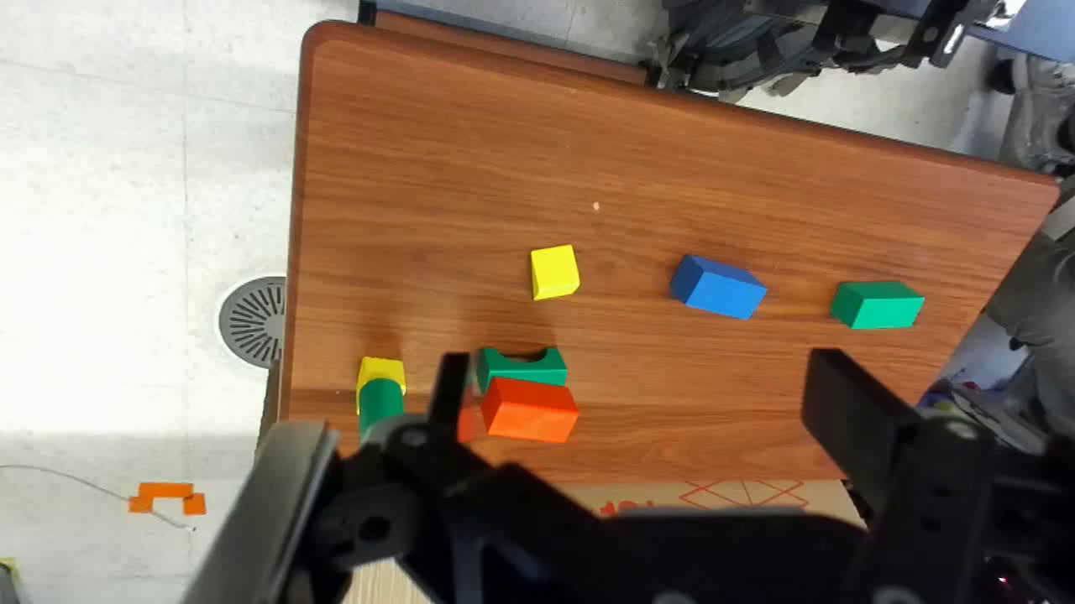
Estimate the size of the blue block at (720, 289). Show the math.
True span ~ 6.8 cm
Endpoints: (675, 276), (760, 301)
Apparent span = sqrt((760 - 675)**2 + (301 - 276)**2) = 89 px
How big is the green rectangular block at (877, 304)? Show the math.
True span ~ 8.1 cm
Endpoints: (831, 307), (923, 303)
Apparent span = sqrt((923 - 831)**2 + (307 - 303)**2) = 92 px
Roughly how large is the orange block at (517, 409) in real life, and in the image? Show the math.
True span ~ 6.8 cm
Endpoints: (482, 404), (576, 418)
Apparent span = sqrt((576 - 482)**2 + (418 - 404)**2) = 95 px
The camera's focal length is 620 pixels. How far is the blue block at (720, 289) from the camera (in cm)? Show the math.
Distance = focal length * true span / apparent span = 620 * 6.8 / 89 = 47.4 cm
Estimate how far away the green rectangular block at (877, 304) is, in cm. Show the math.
Distance = focal length * true span / apparent span = 620 * 8.1 / 92 = 54.6 cm
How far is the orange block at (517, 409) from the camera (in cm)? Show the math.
Distance = focal length * true span / apparent span = 620 * 6.8 / 95 = 44.4 cm
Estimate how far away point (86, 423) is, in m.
1.242
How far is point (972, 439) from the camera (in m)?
0.114
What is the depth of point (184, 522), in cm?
144.6
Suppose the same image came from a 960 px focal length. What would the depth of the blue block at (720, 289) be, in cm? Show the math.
Distance = focal length * true span / apparent span = 960 * 6.8 / 89 = 73.3 cm
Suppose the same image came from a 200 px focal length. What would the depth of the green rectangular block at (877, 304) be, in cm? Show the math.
Distance = focal length * true span / apparent span = 200 * 8.1 / 92 = 17.6 cm
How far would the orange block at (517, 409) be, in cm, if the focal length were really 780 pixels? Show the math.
Distance = focal length * true span / apparent span = 780 * 6.8 / 95 = 55.8 cm
